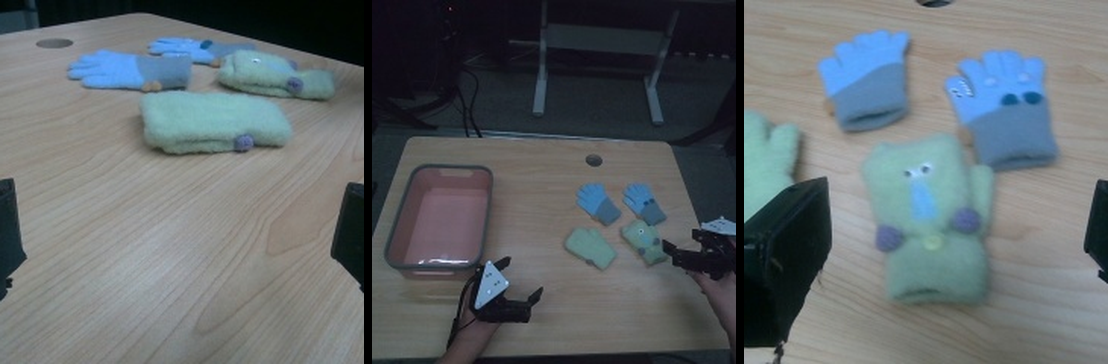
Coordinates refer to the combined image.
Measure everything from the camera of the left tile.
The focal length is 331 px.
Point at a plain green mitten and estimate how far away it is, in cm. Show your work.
Location: (214, 120)
Edge pixels: (143, 122), (288, 122)
Apparent size = 288 − 143 = 145 px
Physical size ≈ 10.7 cm
Depth = focal length × physical size ÷ apparent size = 331 × 10.7 ÷ 145 = 24.4 cm
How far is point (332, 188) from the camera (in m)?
0.213
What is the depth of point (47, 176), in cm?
21.0
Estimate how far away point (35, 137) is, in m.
0.249
